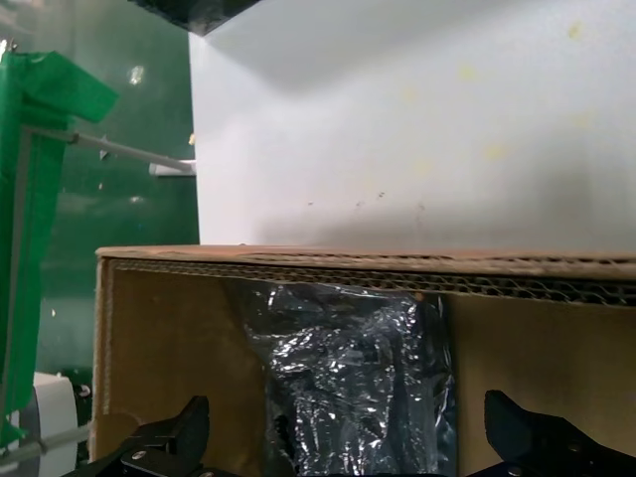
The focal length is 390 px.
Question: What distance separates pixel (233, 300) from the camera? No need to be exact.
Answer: Approximately 30 centimetres.

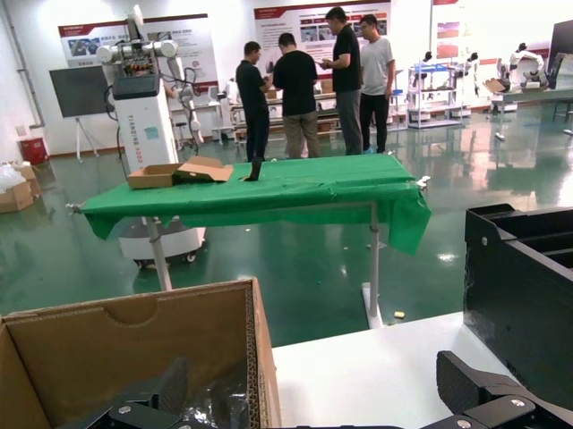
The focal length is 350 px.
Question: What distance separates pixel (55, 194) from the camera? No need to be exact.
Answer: Approximately 442 centimetres.

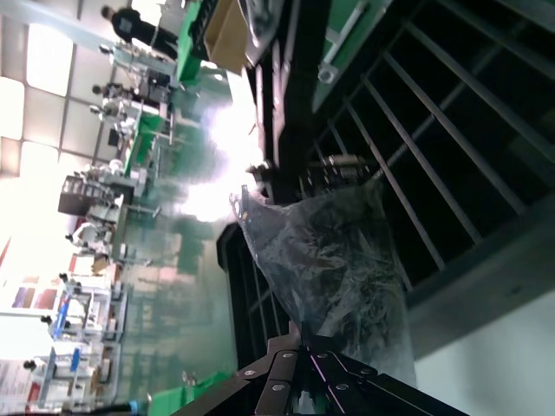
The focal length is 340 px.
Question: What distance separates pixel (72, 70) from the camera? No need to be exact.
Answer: Approximately 687 centimetres.

